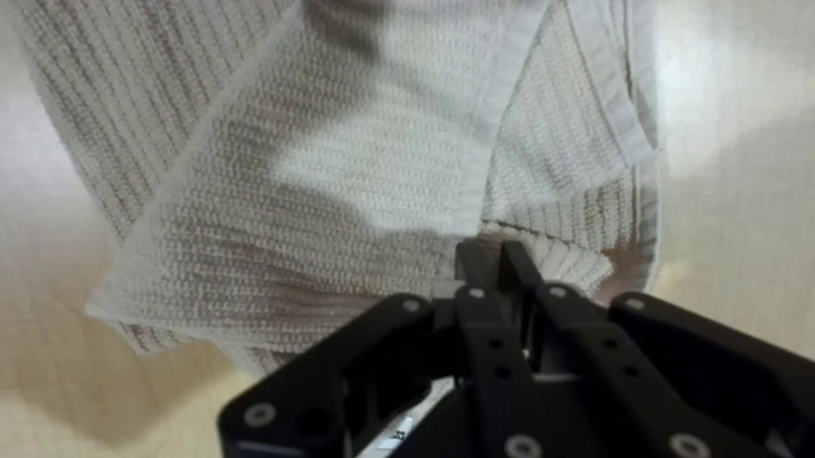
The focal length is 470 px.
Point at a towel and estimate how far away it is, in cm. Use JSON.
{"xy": [344, 191], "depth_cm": 18.1}
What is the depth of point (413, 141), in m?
0.180
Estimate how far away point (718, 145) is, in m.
0.193
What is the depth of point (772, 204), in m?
0.202
